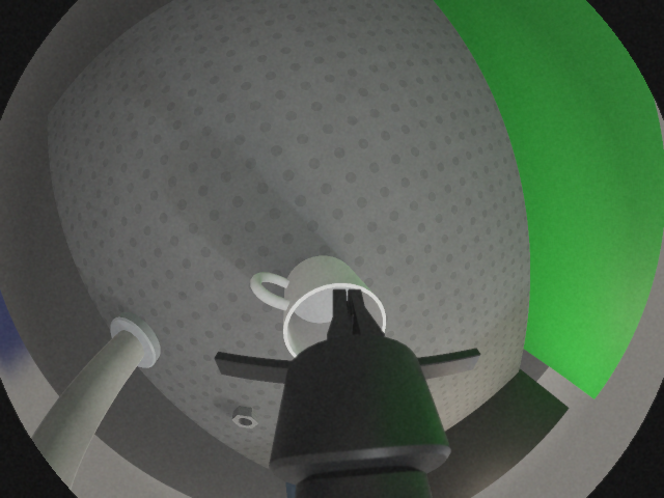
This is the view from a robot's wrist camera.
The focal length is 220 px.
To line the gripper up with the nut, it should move 15 cm left and 25 cm down.
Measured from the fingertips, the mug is 11 cm away.
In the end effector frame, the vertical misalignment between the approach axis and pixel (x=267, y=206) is 5 cm up.
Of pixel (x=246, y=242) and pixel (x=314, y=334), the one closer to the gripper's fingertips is pixel (x=314, y=334).
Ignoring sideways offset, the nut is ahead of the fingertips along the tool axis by 3 cm.
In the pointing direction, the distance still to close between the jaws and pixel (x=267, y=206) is 10 cm.
